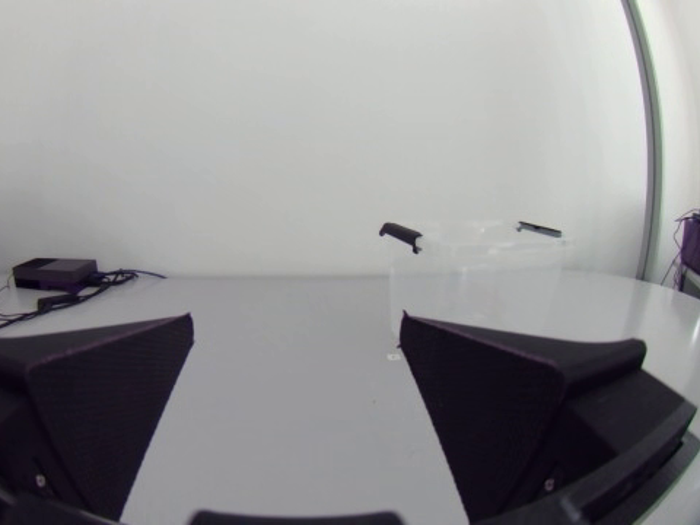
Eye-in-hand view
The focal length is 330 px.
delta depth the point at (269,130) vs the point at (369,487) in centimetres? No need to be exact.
46 cm
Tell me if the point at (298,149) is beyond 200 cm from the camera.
no
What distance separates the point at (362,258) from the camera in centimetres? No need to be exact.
83 cm
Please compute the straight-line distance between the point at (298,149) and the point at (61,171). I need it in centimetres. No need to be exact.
66 cm
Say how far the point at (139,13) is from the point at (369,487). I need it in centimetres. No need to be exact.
105 cm
